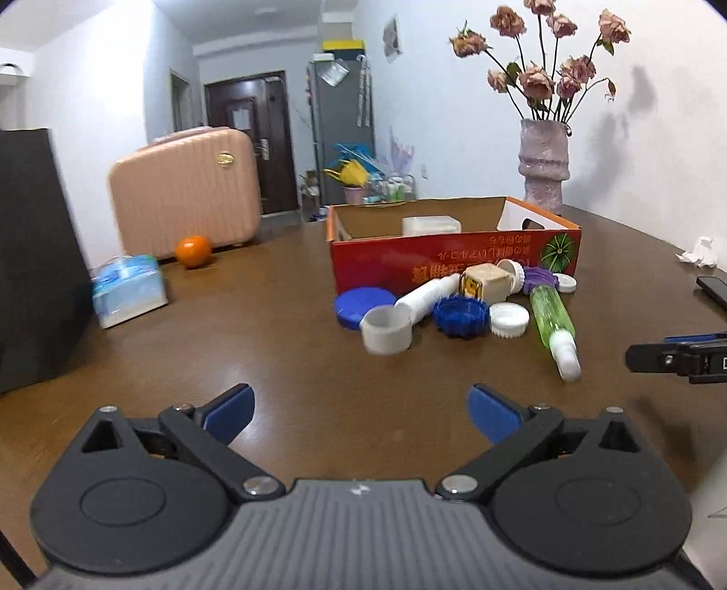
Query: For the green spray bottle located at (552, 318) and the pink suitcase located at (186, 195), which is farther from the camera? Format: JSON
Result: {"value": "pink suitcase"}
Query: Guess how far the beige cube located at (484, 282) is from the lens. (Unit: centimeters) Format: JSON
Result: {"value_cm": 33.0}
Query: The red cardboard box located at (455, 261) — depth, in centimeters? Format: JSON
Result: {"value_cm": 36.7}
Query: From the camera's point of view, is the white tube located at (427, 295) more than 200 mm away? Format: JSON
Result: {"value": true}
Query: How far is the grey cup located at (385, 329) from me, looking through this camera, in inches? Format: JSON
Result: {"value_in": 10.9}
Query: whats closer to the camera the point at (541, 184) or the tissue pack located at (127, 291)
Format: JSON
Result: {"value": "tissue pack located at (127, 291)"}
